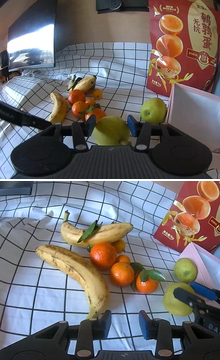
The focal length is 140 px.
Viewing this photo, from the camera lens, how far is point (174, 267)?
30.3cm

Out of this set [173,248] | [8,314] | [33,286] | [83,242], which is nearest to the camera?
[8,314]

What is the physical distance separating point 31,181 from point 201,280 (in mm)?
426

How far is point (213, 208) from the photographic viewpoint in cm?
29.1

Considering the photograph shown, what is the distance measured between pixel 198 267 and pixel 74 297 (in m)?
0.294

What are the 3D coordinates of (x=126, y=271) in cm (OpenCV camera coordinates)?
(2.7, 0.1, 22.4)

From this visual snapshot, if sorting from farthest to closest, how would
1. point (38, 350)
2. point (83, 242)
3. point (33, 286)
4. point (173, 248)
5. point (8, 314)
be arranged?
point (173, 248) > point (83, 242) > point (33, 286) > point (8, 314) > point (38, 350)

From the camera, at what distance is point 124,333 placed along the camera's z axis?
0.184 m

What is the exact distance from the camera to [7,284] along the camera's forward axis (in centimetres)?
17.4

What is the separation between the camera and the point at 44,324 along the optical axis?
0.158 metres

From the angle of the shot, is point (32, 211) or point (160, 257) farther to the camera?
point (160, 257)

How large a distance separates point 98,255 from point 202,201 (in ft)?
1.096

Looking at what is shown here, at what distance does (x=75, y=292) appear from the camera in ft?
0.682

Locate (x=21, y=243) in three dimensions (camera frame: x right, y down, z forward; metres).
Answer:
(-0.175, -0.055, 0.226)

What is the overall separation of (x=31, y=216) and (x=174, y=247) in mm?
429

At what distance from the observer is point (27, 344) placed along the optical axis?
5.9 cm

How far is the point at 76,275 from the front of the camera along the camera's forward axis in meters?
0.203

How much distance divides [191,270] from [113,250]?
18.4 centimetres

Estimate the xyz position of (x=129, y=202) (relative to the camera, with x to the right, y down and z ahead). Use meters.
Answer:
(0.054, -0.204, 0.374)

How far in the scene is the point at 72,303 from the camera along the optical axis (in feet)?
0.637

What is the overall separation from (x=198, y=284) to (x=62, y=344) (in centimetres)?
23.9

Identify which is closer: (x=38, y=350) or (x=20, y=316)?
(x=38, y=350)

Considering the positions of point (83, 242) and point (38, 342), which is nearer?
point (38, 342)
